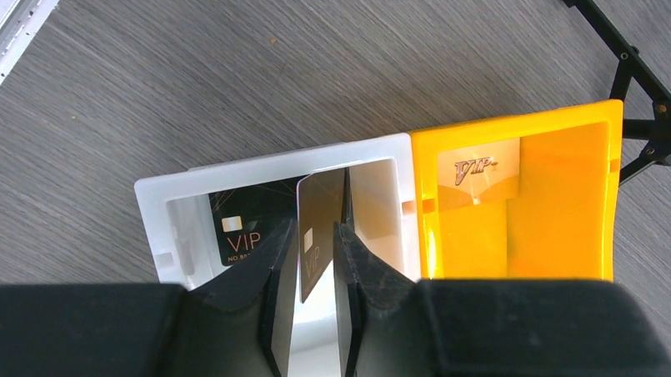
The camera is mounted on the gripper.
> Teleop here — fingers closer to the microphone stand at x=633, y=75 or the black card at x=237, y=233?
That would be the black card.
> Teleop here — fingers closer to the white bin at x=160, y=208 or the gold card at x=477, y=167?
That would be the white bin.
> On which side, left or right, of the fingers is the orange bin at x=550, y=233?
Looks like right.
> In the direction the gripper is pointing, how far off is the orange bin at x=550, y=233? (Unit: centimetres)
Roughly 4.5cm ahead of the tips.
